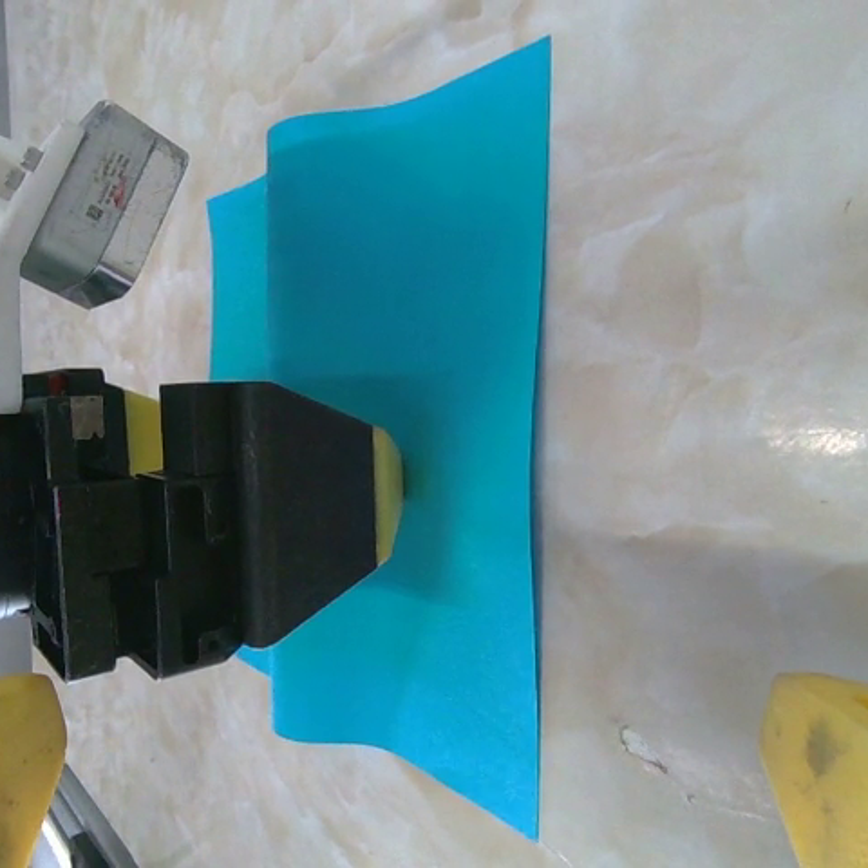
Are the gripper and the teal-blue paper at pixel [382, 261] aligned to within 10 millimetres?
No

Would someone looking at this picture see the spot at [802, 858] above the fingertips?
No

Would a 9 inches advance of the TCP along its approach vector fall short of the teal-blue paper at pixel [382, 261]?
No

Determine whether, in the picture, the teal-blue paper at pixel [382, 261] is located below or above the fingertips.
Above

